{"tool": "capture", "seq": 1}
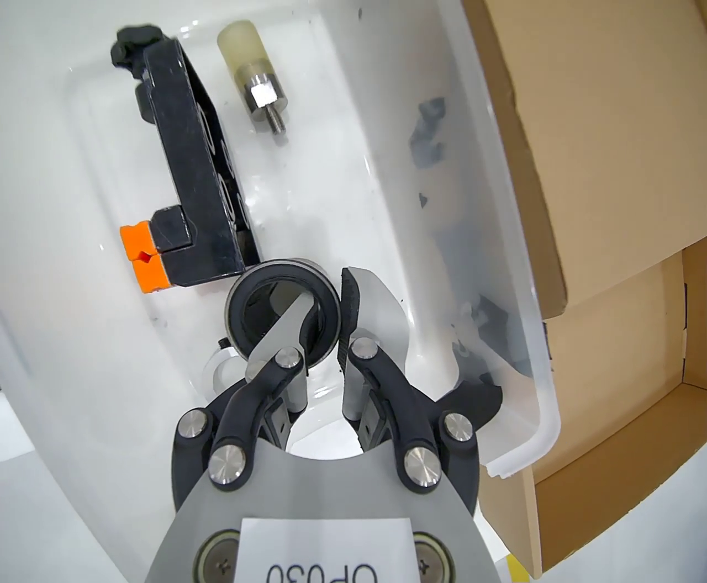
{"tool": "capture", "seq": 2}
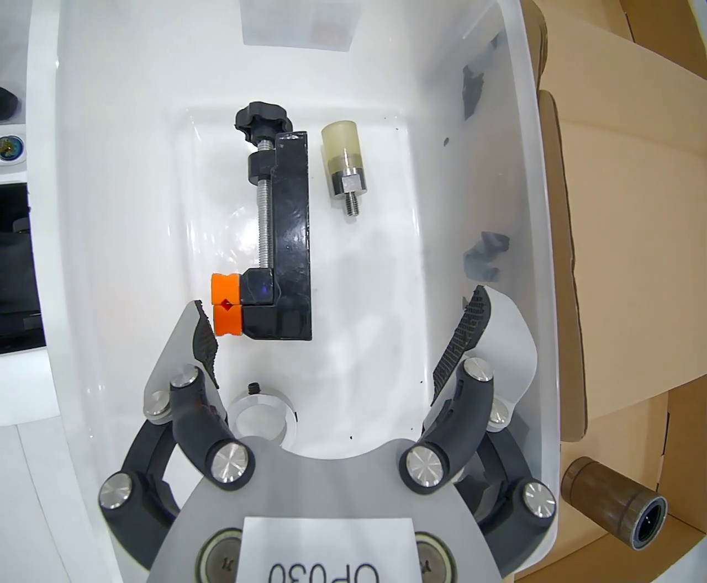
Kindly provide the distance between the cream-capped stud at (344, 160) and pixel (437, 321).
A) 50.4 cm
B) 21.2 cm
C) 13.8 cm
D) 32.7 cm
C)

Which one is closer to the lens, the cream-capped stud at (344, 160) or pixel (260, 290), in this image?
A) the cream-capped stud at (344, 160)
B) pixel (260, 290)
B)

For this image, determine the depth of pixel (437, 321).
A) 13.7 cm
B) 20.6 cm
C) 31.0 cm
B)

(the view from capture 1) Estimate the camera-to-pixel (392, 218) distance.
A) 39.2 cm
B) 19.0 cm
B)

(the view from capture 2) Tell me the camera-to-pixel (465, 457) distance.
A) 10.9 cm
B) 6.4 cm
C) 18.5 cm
B)

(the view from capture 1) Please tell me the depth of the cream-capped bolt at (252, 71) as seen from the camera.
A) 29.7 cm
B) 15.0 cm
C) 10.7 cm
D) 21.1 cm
B)

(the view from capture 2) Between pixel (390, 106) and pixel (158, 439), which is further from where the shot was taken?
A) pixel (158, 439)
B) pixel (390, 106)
B)

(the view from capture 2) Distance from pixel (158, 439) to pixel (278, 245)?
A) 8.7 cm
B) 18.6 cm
A)

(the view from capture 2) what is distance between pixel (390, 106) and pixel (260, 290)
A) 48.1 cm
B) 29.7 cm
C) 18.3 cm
C)

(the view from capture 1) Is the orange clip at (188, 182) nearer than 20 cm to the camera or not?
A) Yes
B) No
A)

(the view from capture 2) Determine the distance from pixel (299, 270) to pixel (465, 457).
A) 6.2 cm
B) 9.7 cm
B)

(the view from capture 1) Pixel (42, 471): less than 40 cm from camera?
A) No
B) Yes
B)

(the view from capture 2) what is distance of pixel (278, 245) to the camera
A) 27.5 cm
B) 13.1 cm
B)

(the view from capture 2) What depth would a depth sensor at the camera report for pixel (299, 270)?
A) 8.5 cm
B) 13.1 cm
B)

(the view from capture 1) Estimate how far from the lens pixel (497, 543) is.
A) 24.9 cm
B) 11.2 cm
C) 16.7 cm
A)

